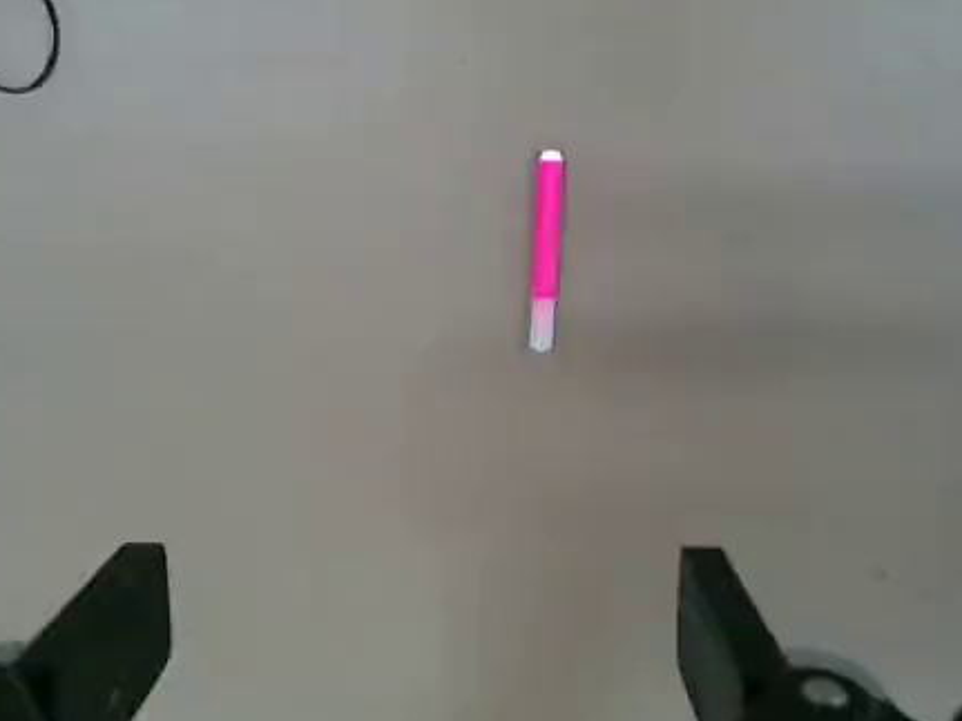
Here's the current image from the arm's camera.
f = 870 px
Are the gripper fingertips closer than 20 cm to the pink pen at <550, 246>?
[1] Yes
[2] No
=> 2
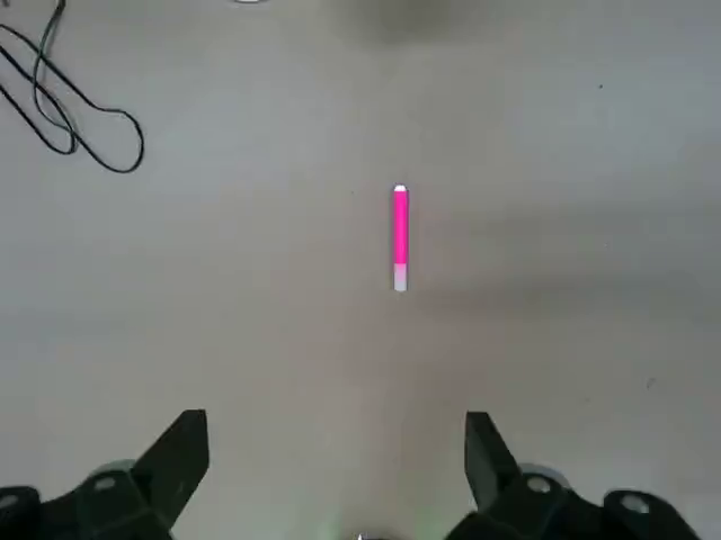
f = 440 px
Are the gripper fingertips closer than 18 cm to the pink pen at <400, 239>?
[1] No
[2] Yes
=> 1
